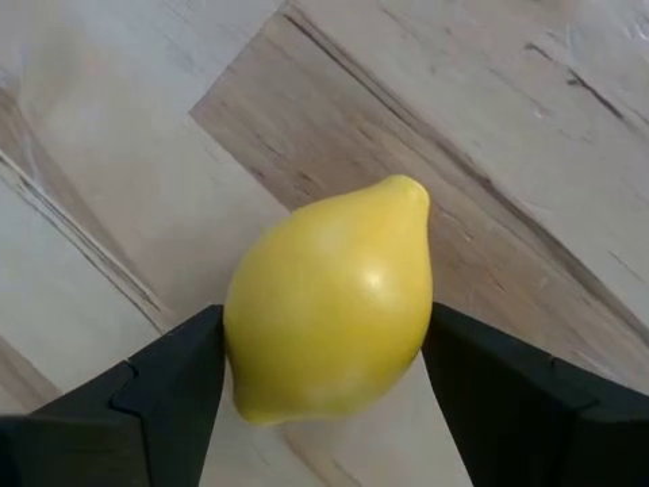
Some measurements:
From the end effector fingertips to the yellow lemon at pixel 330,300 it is 0.023 metres.
